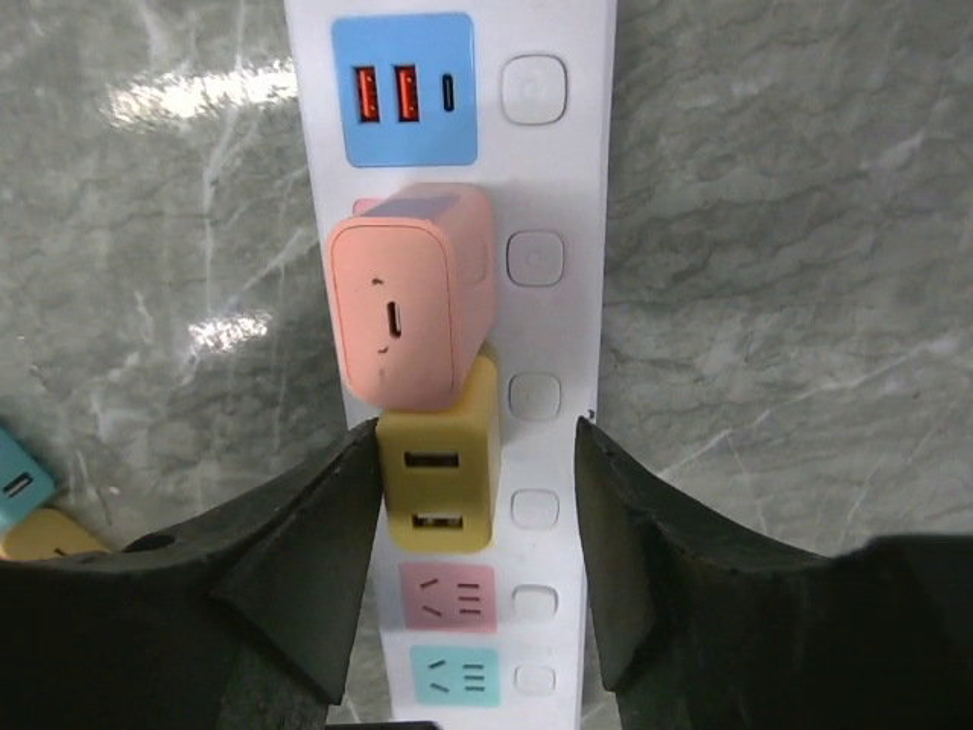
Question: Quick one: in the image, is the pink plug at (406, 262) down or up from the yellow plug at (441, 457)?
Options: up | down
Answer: up

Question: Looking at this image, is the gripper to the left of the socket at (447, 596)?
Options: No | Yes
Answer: No

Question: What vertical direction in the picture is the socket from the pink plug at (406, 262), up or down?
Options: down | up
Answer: down

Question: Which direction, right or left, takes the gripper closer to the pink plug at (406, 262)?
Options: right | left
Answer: left

